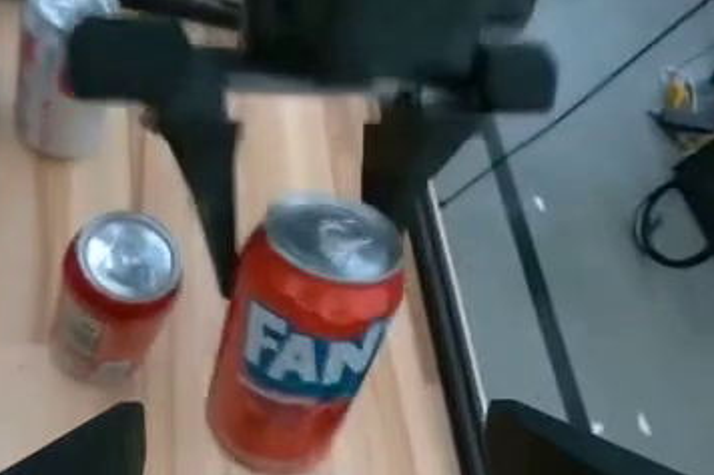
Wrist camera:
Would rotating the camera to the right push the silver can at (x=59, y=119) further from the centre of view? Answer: Yes.
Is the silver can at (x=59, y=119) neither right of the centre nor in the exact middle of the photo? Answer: Yes.
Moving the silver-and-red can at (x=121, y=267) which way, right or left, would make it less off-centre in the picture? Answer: Right.
